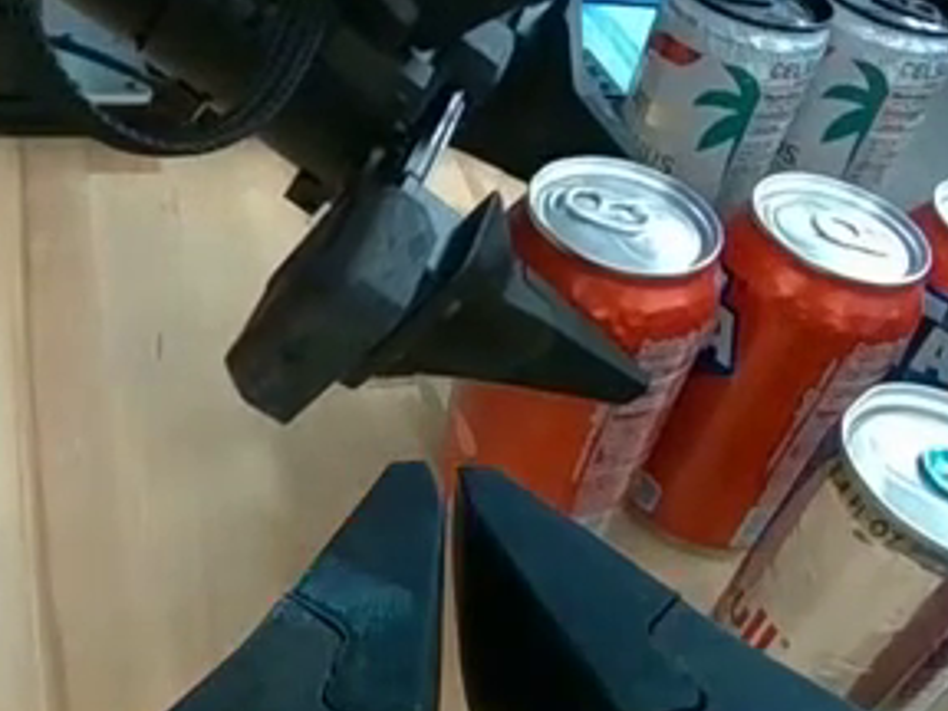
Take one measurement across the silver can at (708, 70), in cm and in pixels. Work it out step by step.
True size: about 5.5 cm
Endpoints: (650, 43), (796, 112)
Apparent size = sqrt((796 - 650)^2 + (112 - 43)^2) = 161 px
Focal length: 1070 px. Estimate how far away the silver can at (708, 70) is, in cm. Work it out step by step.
Distance from the camera = focal length * true size / apparent size = 1070 * 5.5 / 161 = 36.6 cm
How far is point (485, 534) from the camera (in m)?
0.089
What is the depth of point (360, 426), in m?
0.455
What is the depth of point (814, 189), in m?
0.330
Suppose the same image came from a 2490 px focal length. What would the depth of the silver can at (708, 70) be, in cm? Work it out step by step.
Distance from the camera = focal length * true size / apparent size = 2490 * 5.5 / 161 = 85.1 cm
